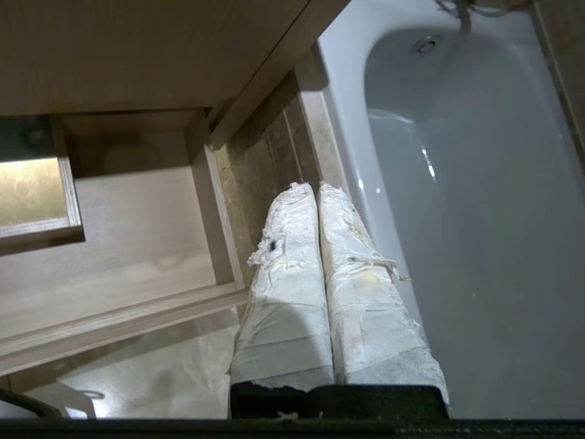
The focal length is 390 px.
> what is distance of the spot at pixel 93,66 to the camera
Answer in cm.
Around 49.8 cm
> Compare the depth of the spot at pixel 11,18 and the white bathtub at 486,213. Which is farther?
The white bathtub at 486,213
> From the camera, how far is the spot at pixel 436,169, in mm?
Around 1221 mm
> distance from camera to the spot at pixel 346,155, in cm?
Around 70.8 cm
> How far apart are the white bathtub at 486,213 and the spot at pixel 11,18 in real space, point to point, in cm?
Around 112.7 cm
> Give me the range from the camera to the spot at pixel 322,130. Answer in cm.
Around 70.9 cm
